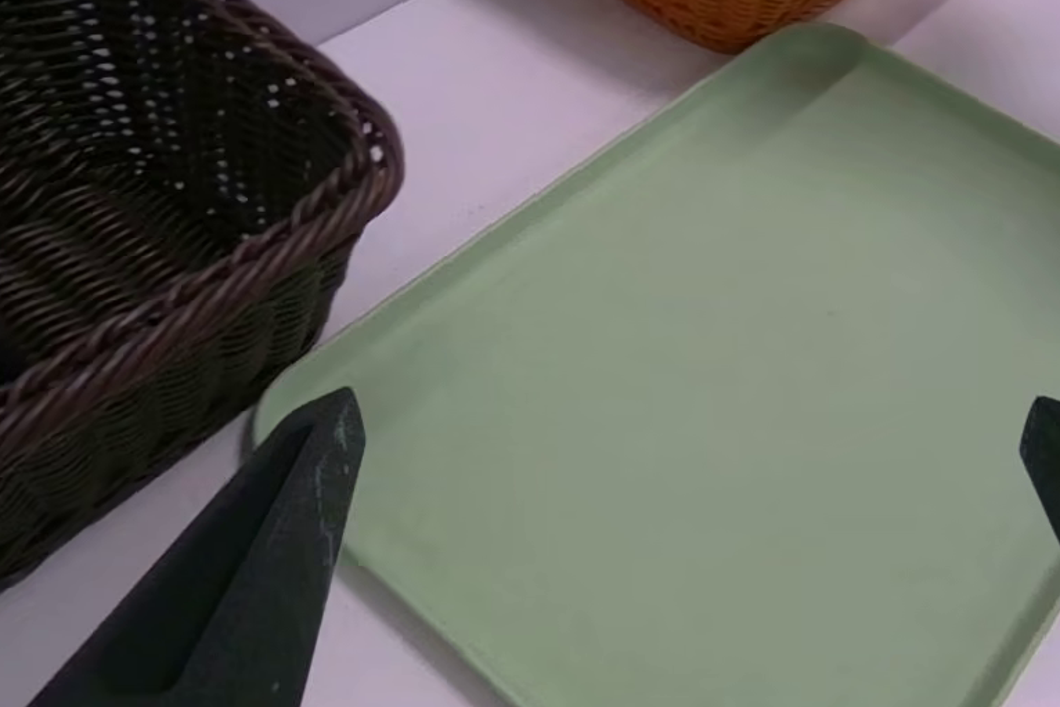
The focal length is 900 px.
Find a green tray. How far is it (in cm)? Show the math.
Position in the image: (700, 515)
Opposite edges: (460, 252), (1049, 616)
Size in pixels = √((1049 - 460)² + (616 - 252)²) = 692 px
Actual size ≈ 27.5 cm
Depth = focal length × actual size / size in pixels = 900 × 27.5 / 692 = 35.8 cm
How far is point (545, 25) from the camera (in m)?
0.494
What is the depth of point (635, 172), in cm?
42.9
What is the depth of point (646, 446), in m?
0.348
